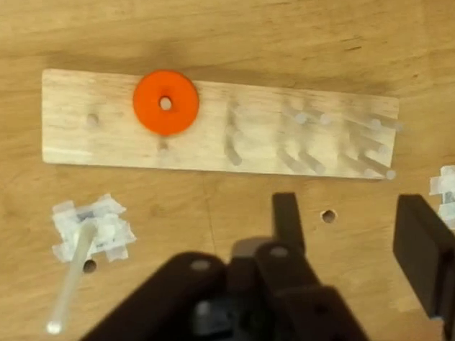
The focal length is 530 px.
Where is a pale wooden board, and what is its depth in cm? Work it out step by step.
Location: (66, 139)
Edge pixels: (41, 115), (396, 135)
Apparent size = √((396 - 41)² + (135 - 115)²) = 356 px
True size ≈ 21.5 cm
Distance from the camera = focal length × true size / apparent size = 530 × 21.5 / 356 = 32.0 cm
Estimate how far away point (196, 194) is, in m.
0.336
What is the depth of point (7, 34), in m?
0.294
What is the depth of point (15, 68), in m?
0.299
